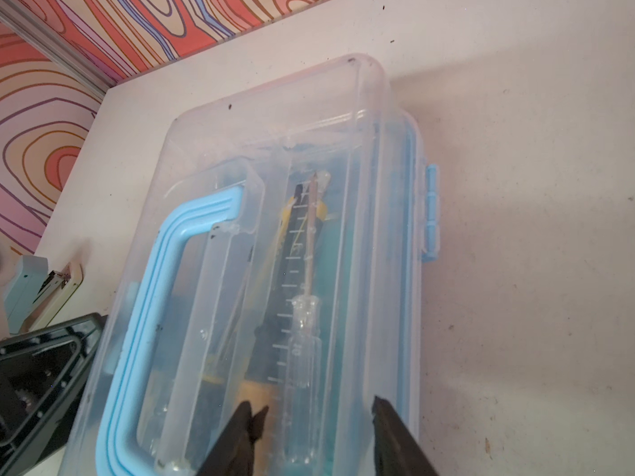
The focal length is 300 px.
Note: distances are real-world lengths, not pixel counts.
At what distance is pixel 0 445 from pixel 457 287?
263mm

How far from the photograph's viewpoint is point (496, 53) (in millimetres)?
252

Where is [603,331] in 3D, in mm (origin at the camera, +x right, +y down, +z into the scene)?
(153, 47, 164)

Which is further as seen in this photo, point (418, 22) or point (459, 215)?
point (418, 22)

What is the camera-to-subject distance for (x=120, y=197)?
44.5 cm

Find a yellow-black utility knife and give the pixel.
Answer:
(296,211)

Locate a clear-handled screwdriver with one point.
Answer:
[303, 346]

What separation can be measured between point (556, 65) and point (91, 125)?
2.412 ft

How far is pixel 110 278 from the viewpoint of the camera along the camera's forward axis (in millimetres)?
383

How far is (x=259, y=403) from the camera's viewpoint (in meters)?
0.13

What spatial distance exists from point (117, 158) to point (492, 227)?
1.799 ft

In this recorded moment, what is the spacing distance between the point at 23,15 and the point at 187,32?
31.1cm

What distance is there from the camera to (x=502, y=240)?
20.1 centimetres

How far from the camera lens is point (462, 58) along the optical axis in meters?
0.27

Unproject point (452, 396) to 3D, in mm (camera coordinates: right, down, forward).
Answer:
(81, 90, 182)

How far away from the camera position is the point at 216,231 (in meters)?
0.16

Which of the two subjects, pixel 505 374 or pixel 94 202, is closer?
pixel 505 374

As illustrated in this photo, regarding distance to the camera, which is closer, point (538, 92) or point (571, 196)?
point (571, 196)

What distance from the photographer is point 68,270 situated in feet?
1.36
